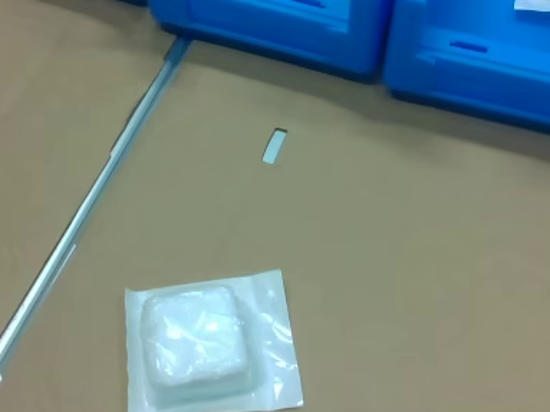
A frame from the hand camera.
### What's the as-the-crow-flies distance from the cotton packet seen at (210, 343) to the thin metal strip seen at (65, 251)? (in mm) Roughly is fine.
110 mm

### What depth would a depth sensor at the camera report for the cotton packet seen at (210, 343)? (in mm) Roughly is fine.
430 mm

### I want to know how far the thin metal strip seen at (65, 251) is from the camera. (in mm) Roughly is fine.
487 mm

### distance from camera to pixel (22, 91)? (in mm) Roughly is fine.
549 mm

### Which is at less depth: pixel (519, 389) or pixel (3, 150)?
pixel (519, 389)

